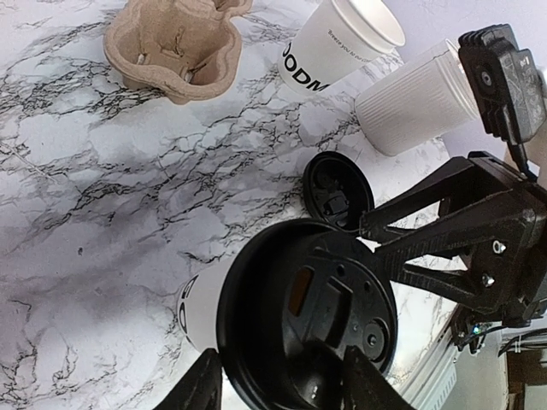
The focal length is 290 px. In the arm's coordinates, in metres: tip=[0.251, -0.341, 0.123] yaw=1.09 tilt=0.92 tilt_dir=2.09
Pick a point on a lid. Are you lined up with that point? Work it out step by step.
Lid: pixel (306, 295)
Where the gripper would land, going straight down: (281, 360)
Error right in the image ≈ 0.005 m
Error up in the image ≈ 0.024 m
Image right, in the arm's axes = (cos(yaw), sin(yaw)) = (cos(1.09), sin(1.09)) = (0.462, 0.887)
Image up, in the arm's axes = (-sin(yaw), cos(yaw)) = (-0.887, 0.462)
Move = error right × image right + error up × image up = 0.005 × (0.462, 0.887) + 0.024 × (-0.887, 0.462) = (-0.019, 0.016) m
Target = tip + move = (0.251, -0.341) + (-0.019, 0.016) = (0.232, -0.325) m
Distance to move = √((-0.019)² + 0.016²) = 0.025 m
Lined up (within 0.02 m)? 0.025 ≥ 0.02, so no
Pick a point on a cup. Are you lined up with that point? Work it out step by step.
Cup: pixel (424, 100)
Where the gripper would land, going straight down: (281, 360)
Error right in the image ≈ 0.218 m
Error up in the image ≈ 0.229 m
Image right, in the arm's axes = (cos(yaw), sin(yaw)) = (cos(1.09), sin(1.09)) = (0.462, 0.887)
Image up, in the arm's axes = (-sin(yaw), cos(yaw)) = (-0.887, 0.462)
Move = error right × image right + error up × image up = 0.218 × (0.462, 0.887) + 0.229 × (-0.887, 0.462) = (-0.102, 0.299) m
Target = tip + move = (0.251, -0.341) + (-0.102, 0.299) = (0.149, -0.042) m
Distance to move = √((-0.102)² + 0.299²) = 0.316 m
Lined up (within 0.02 m)? 0.316 ≥ 0.02, so no
